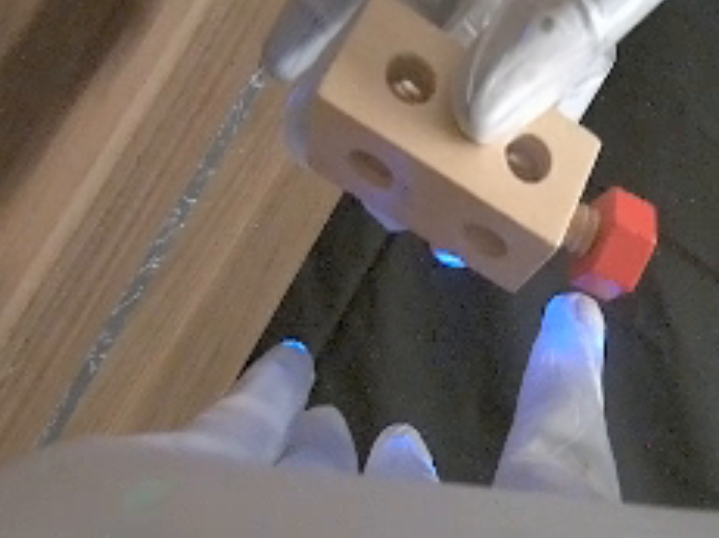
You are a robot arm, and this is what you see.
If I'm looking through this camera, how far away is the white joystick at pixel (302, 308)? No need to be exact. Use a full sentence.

I don't see the white joystick anywhere in the frame.

how far away is pixel (147, 82) from the camera in this shot
No need to be exact. Tell me briefly.

That's 31 cm.

How far away does pixel (440, 352) sit from the point where this was shot? No need to be exact. Tell me briefly.

About 62 cm.

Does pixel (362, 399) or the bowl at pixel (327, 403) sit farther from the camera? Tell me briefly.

This photo doesn't show any bowl.

i need the depth for the block at pixel (459, 122)
No need to be exact. Tell me briefly.

17 cm or so.

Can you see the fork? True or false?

false

